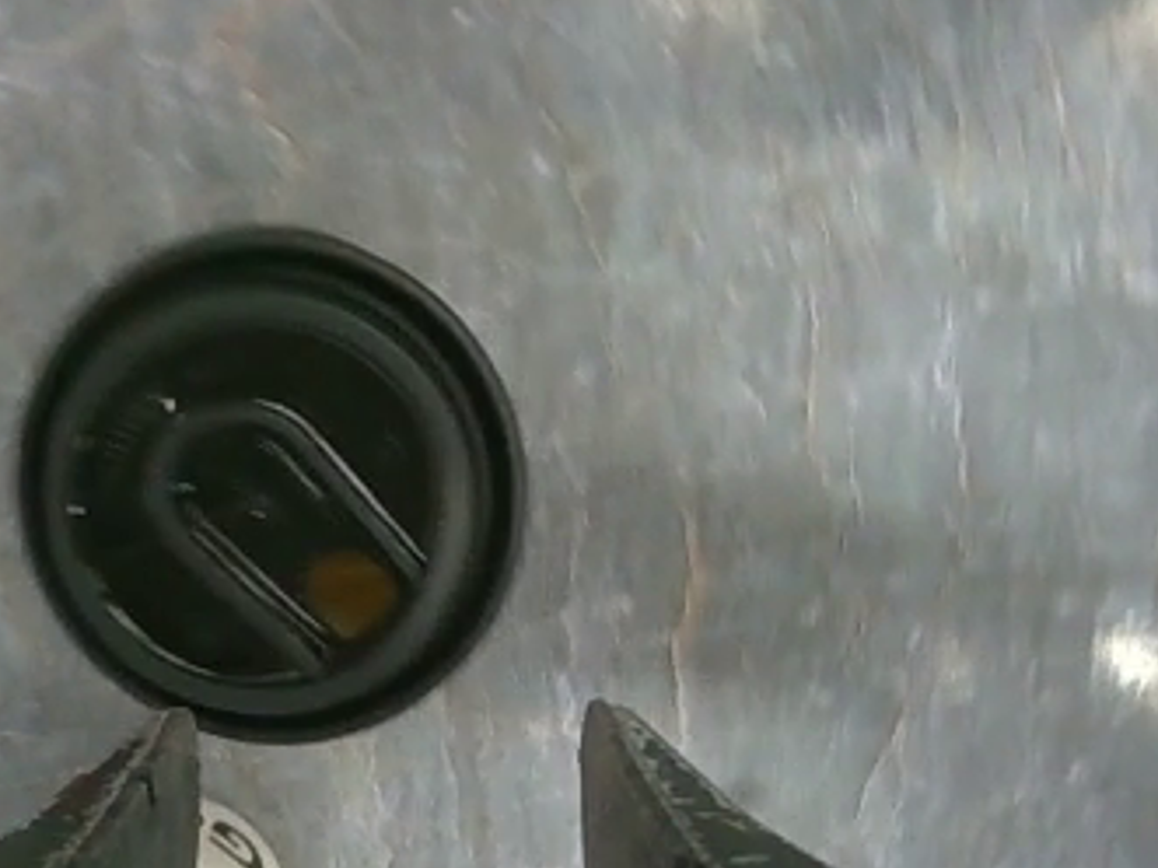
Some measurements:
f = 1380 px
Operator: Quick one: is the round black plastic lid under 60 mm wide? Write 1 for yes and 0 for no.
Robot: 0
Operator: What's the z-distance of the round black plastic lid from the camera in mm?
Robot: Maybe 224 mm.
